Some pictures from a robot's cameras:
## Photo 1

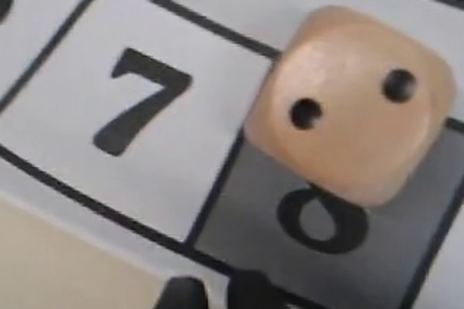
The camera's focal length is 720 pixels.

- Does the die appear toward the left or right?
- Right
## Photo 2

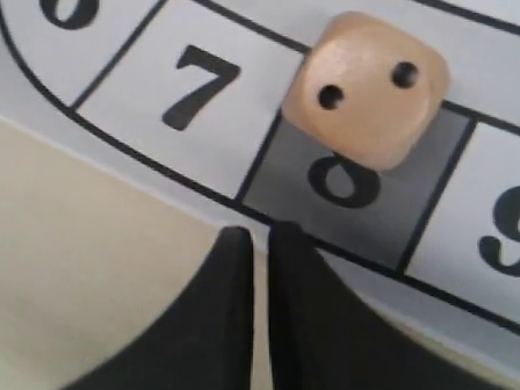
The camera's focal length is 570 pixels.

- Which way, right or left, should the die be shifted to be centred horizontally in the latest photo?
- Left
